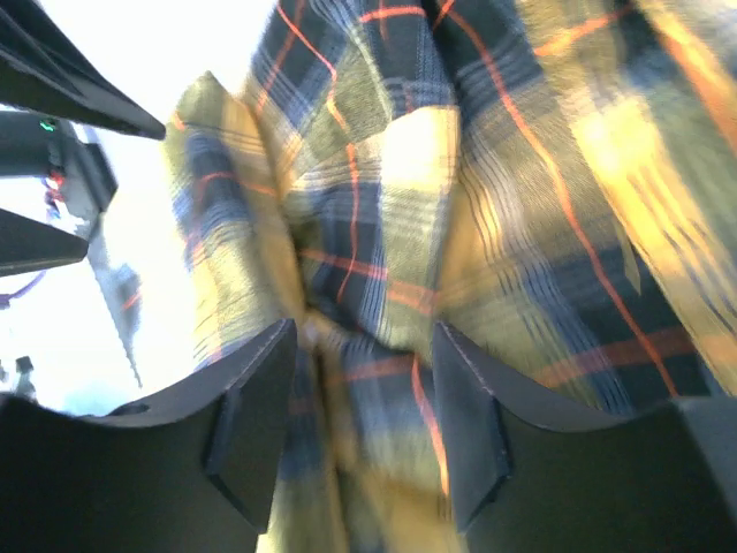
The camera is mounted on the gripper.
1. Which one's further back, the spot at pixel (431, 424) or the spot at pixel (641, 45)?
The spot at pixel (431, 424)
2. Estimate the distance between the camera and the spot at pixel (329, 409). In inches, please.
About 7.8 inches
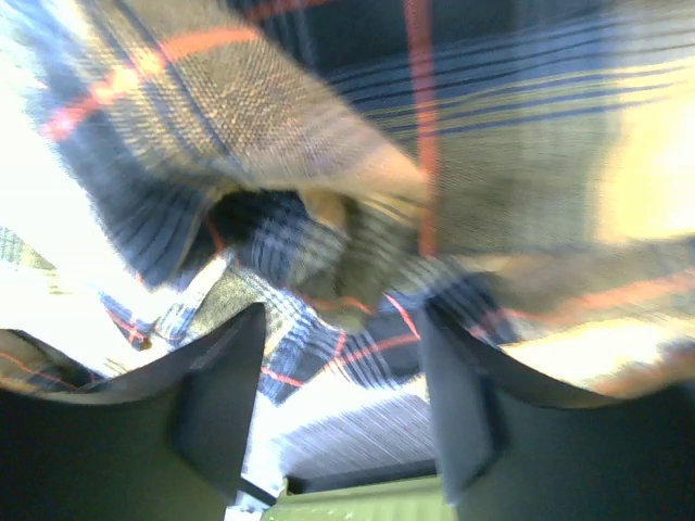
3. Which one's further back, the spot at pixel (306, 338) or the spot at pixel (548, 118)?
The spot at pixel (306, 338)
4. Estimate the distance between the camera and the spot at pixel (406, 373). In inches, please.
About 7.0 inches
